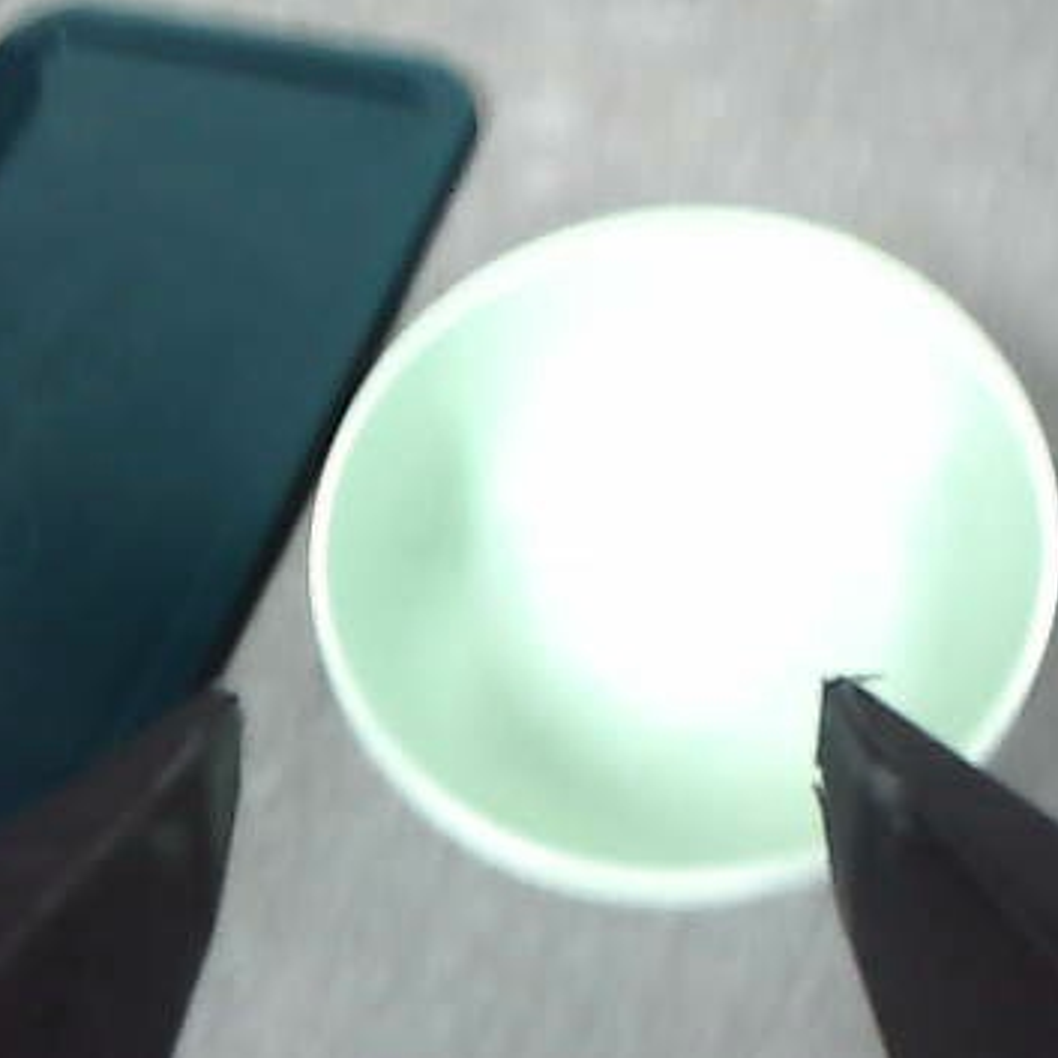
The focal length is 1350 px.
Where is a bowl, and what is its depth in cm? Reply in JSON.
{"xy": [693, 463], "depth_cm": 31.6}
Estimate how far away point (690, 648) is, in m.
0.29
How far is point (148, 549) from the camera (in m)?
0.33
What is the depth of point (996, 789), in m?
0.10
